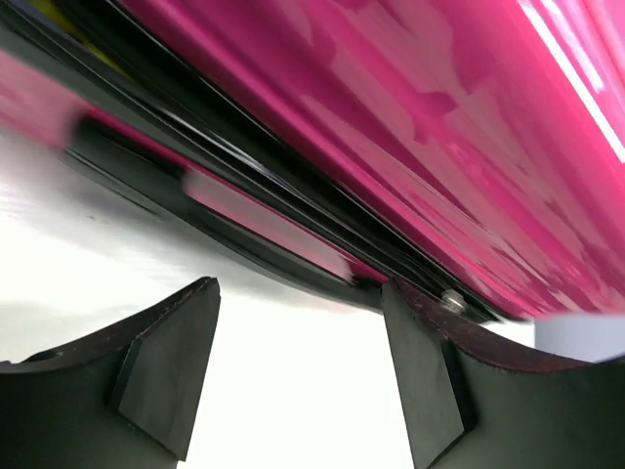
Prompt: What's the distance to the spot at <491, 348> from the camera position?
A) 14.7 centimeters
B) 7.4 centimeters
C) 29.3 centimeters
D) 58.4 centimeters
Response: B

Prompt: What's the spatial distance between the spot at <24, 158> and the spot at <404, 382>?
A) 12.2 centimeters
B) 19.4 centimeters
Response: B

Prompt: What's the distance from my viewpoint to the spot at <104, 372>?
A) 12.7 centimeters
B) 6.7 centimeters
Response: B

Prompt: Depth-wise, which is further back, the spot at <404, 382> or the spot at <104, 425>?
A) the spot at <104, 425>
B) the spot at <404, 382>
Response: B

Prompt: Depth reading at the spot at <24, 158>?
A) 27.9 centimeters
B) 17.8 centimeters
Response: B

